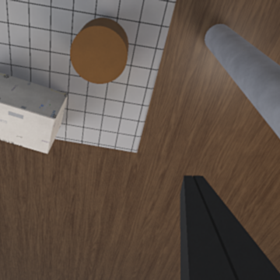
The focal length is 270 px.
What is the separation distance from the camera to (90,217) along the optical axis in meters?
1.54

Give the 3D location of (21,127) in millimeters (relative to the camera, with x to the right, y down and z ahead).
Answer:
(-106, -12, 228)

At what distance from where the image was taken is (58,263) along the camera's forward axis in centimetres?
181.7

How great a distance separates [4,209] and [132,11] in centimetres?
160.1

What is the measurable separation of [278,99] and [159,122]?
0.69 metres

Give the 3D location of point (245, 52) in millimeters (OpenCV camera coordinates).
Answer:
(258, -218, 697)

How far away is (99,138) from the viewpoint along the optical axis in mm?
299

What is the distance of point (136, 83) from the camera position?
0.26 meters

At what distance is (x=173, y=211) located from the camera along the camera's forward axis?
1.51 metres

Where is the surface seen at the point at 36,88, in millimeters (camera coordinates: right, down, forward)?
(-103, -51, 253)

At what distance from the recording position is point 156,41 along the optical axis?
0.790 feet

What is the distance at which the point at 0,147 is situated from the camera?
1.25 m

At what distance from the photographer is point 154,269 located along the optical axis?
183.4 cm

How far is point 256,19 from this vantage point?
0.96m
